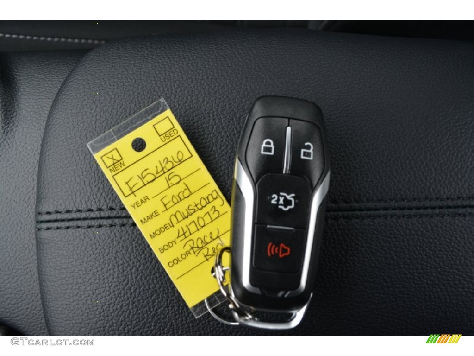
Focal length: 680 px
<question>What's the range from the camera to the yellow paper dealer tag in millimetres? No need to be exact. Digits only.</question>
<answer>261</answer>
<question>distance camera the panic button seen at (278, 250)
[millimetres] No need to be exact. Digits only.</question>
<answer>230</answer>
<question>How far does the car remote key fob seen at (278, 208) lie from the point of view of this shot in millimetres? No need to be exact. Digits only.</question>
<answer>230</answer>
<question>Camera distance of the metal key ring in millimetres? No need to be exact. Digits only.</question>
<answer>252</answer>
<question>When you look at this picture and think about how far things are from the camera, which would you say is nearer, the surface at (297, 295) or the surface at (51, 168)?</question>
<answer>surface at (297, 295)</answer>
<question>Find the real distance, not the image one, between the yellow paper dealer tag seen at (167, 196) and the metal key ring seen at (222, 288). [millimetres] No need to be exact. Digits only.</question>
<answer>41</answer>
